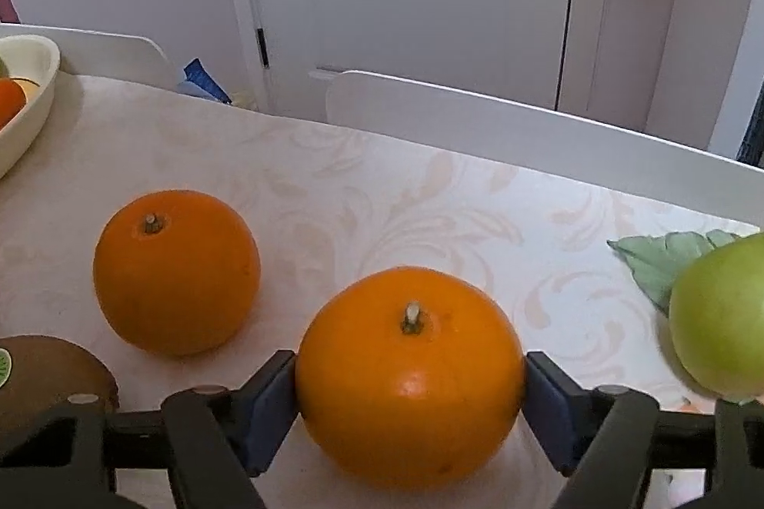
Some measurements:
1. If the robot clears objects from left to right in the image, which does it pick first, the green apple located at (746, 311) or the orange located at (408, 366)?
the orange
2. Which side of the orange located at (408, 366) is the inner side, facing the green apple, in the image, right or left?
right
